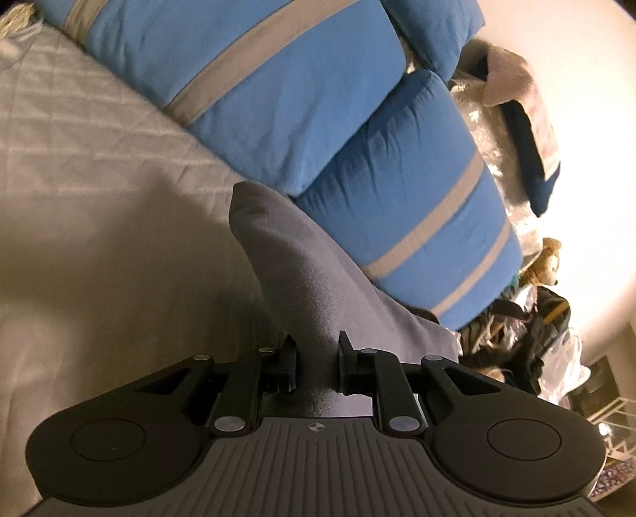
**Question:** Say the depth of point <292, 158>. (in m)
**Answer:** 0.36 m

**Question:** When you look at this photo, can you tell me which of the two, the quilted bed at pixel <92, 191> or the blue striped duvet at pixel <286, 103>, is positioned farther away from the camera that took it?
**Answer:** The blue striped duvet

**Question:** Depth estimate for point <457, 121>, please. (in m)
**Answer:** 0.41 m

**Question:** how far away is the quilted bed at pixel <92, 191> from the blue striped duvet at pixel <286, 103>
(in m)
**Answer:** 0.24 m

**Question:** Say which is nearer to the lens: point <466, 223> or point <171, 154>.
**Answer:** Point <171, 154>

**Question:** Checking: how far is point <224, 414> from my camera right now, in m?
**Answer:** 0.06 m

**Question:** Am I right that point <184, 278> is closer to the camera than point <528, 115>, or not? (yes/no)
**Answer:** Yes

